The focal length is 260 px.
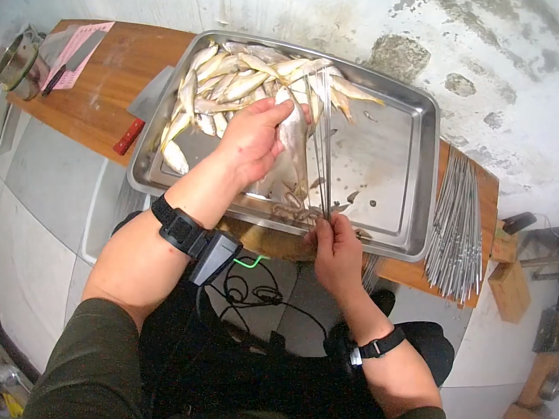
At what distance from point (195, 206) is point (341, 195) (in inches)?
11.79

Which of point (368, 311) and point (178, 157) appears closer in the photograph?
point (368, 311)

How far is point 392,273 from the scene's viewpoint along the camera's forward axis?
0.530 meters

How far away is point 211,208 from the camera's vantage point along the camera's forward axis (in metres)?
0.284

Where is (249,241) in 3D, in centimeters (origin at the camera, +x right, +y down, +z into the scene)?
(-5.4, 5.7, 45.3)

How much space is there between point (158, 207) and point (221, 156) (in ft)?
0.301

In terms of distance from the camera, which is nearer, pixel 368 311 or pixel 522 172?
pixel 368 311

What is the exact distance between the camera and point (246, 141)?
10.91 inches

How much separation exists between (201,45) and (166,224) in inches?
17.99

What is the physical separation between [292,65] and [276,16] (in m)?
0.145

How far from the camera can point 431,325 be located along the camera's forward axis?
39.8cm

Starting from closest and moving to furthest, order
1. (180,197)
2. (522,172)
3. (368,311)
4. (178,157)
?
(180,197)
(368,311)
(178,157)
(522,172)

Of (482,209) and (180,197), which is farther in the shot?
(482,209)

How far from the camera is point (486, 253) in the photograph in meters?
0.555

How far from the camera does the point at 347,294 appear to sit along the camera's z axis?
1.061 ft

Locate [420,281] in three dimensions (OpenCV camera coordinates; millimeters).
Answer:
(335, 176, 527)

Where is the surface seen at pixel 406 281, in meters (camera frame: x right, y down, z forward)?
(0.294, 0.171, 0.527)

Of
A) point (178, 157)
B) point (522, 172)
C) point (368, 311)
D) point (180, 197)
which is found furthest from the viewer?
point (522, 172)

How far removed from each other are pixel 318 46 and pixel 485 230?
2.259 ft

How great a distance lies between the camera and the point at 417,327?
390 mm

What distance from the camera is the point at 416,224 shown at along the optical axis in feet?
1.521

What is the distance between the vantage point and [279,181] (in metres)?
0.473

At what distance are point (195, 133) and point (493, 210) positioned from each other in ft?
2.801
